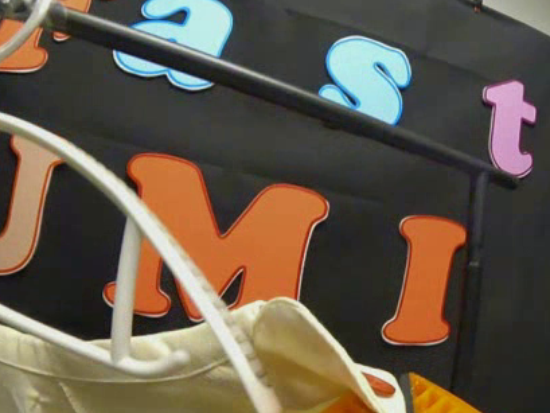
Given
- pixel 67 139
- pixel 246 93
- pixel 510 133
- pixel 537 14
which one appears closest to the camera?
pixel 246 93

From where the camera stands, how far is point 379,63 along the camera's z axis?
905mm

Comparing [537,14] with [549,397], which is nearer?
[549,397]

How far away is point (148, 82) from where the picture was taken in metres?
0.793

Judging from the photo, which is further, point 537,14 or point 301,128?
point 537,14

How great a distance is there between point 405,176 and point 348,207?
154 millimetres

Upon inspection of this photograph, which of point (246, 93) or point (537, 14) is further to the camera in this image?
point (537, 14)

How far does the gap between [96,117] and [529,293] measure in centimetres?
108.5

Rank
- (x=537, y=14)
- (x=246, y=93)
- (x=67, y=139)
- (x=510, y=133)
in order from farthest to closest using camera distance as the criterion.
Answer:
(x=537, y=14), (x=510, y=133), (x=67, y=139), (x=246, y=93)

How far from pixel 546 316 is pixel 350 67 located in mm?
865

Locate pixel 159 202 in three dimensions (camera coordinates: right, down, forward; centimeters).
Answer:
(-22.1, -0.5, 79.7)

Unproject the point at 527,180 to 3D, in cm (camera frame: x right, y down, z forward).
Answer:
(64.6, -6.7, 96.9)

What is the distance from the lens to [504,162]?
3.148 feet

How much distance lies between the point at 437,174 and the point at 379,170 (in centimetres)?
14.7

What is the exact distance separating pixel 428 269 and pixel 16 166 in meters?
0.898

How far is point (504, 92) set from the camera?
975 millimetres

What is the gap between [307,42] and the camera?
0.881 metres

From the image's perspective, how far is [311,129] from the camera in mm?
863

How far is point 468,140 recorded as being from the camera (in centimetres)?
95.2

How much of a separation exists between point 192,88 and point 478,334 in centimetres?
86.8

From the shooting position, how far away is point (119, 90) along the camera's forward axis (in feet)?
2.562

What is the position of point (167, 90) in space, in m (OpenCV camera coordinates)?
(-0.220, -0.247, 0.802)

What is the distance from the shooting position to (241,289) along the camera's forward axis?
0.838 m
